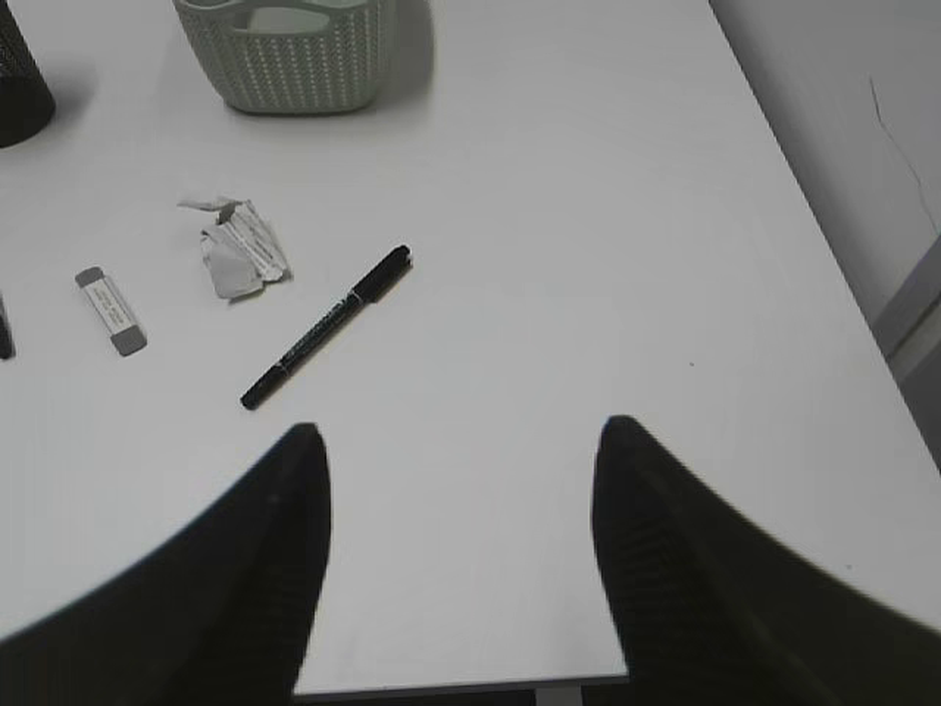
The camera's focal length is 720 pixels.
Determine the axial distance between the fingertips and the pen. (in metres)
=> 0.276 m
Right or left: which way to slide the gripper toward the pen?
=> left
